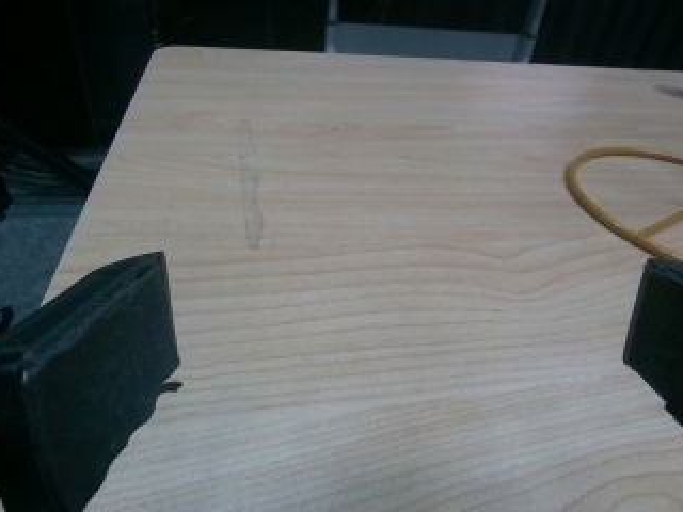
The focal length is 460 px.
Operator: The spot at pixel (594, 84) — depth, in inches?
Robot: I'd say 19.5 inches.
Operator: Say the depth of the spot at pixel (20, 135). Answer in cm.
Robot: Its depth is about 112.3 centimetres.
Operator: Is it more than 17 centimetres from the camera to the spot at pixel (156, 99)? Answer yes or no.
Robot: Yes
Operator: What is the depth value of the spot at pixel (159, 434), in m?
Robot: 0.142 metres.
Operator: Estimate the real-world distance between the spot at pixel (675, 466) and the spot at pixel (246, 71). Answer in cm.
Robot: My estimate is 41.5 centimetres.
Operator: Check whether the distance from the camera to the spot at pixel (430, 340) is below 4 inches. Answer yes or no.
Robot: No
